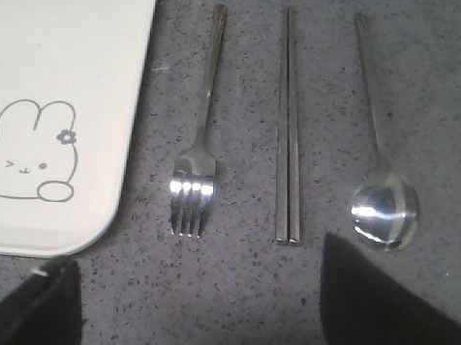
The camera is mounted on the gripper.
[request] In a per-half count of items, which half's total, left or right, does the spoon at (385, 205) add to?
a. left b. right
[reply] b. right
[request] Is it untrue that the fork at (192, 186) is not right of the spoon at (385, 205)?
a. yes b. no
[reply] b. no
